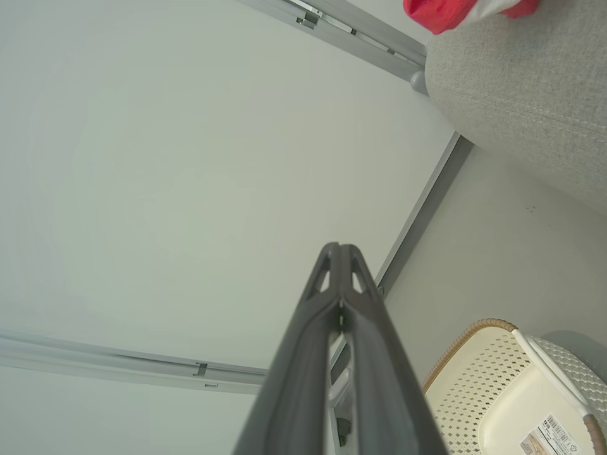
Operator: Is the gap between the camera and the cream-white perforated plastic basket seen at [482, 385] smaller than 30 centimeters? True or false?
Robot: false
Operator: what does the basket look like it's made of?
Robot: it looks like it's made of plastic.
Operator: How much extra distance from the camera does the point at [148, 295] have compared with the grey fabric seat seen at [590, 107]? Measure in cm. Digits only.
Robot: 70
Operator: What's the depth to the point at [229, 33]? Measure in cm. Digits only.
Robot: 60
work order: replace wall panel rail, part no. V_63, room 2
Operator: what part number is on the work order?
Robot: part no. V_63
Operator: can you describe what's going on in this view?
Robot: a grey gripper points into a room with pale floor and large white panels set in metal frames. a cream basket with a label inside sits at the lower right, and a rounded grey fabric piece of furniture with something red and white on it is at the upper right. the whole view is tilted.
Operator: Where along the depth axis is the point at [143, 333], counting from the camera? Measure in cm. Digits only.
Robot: 93
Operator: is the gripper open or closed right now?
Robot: it looks closed, with the finger tips touching each other.
